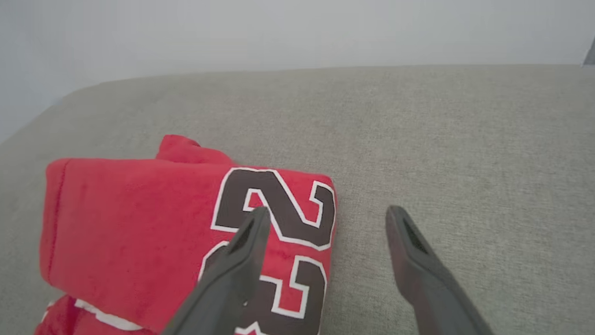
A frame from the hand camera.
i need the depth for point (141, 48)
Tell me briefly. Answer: The z-distance from the camera to point (141, 48) is 701 mm.
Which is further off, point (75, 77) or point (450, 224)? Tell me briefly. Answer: When point (75, 77) and point (450, 224) are compared by camera distance, the farther is point (75, 77).
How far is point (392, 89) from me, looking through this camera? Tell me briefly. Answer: Point (392, 89) has a depth from the camera of 325 mm.
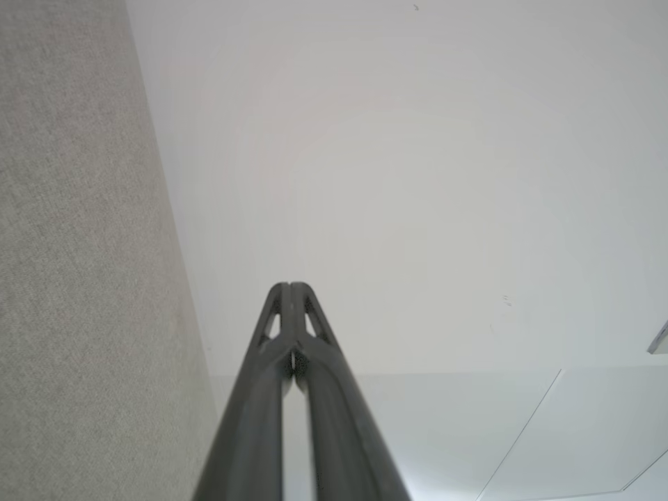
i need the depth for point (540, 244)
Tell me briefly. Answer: The z-distance from the camera to point (540, 244) is 611 mm.
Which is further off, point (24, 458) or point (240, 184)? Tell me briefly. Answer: When point (24, 458) and point (240, 184) are compared by camera distance, the farther is point (240, 184).
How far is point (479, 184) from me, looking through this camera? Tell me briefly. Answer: Point (479, 184) has a depth from the camera of 550 mm.
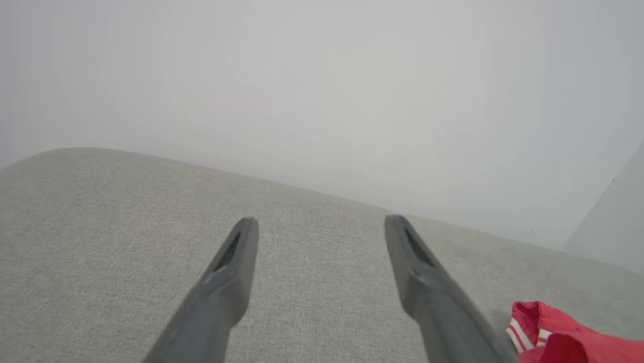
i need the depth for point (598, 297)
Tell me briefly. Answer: The z-distance from the camera to point (598, 297) is 398 mm.
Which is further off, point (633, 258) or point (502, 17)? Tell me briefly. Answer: When point (633, 258) and point (502, 17) are compared by camera distance, the farther is point (633, 258).
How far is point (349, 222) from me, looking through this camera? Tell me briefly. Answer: Point (349, 222) has a depth from the camera of 400 mm.
